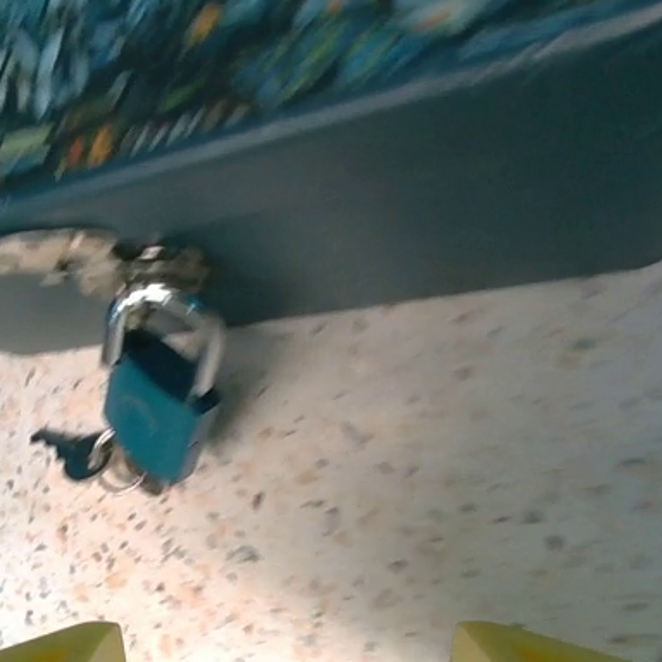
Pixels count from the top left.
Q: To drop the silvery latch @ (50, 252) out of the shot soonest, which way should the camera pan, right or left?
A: Right
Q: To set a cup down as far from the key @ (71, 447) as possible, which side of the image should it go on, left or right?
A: Right
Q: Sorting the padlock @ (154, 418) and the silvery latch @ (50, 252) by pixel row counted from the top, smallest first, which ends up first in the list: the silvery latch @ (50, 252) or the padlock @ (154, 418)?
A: The silvery latch
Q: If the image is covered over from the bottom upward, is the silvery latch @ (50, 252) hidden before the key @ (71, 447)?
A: No
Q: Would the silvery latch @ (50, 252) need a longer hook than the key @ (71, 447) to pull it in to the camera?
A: No
